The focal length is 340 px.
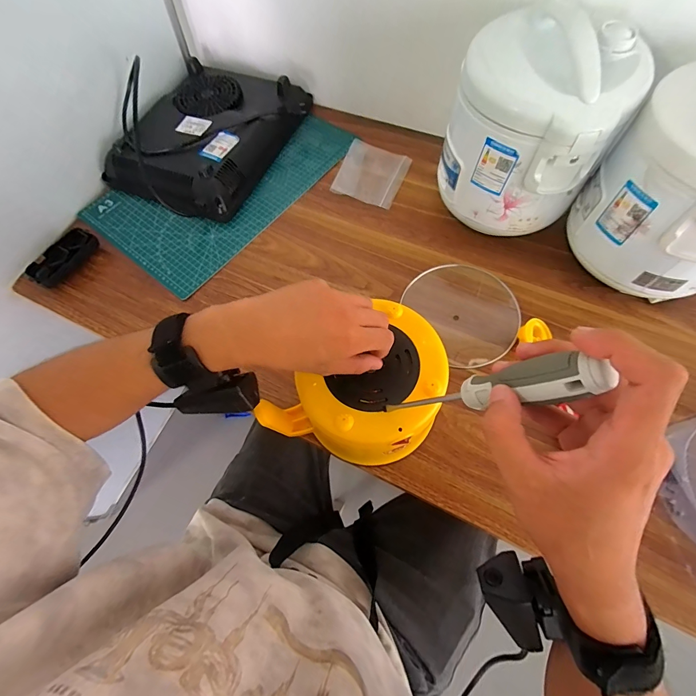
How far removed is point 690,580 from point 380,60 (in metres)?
0.861

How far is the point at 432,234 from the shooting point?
0.560 metres

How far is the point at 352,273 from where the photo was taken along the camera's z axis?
0.539 metres

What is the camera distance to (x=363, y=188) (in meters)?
0.604

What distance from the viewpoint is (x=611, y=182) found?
42.1 cm

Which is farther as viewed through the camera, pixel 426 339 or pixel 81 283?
pixel 81 283

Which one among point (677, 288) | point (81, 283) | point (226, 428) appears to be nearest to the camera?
point (677, 288)

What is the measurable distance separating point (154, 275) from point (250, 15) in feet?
1.639

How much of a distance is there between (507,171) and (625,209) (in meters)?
0.143

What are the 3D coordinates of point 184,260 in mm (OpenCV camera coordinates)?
(-268, -144, 564)

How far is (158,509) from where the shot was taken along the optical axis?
1085 mm

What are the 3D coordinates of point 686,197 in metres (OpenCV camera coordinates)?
(0.349, -0.156, 0.355)

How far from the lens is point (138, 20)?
0.599 meters

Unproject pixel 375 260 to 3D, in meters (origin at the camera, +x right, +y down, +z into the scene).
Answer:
(0.044, -0.140, 0.549)

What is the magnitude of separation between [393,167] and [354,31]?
0.789ft

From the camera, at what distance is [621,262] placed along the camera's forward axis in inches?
17.29

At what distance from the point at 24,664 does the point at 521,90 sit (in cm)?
62.2

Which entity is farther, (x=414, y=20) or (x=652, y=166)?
(x=414, y=20)

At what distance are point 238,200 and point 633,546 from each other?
0.647 meters

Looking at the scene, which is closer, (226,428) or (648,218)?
(648,218)

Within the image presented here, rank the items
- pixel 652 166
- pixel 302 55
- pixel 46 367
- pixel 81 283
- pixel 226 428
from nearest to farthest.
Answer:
pixel 46 367, pixel 652 166, pixel 81 283, pixel 302 55, pixel 226 428

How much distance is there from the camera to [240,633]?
0.254 meters

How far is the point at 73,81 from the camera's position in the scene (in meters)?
0.510
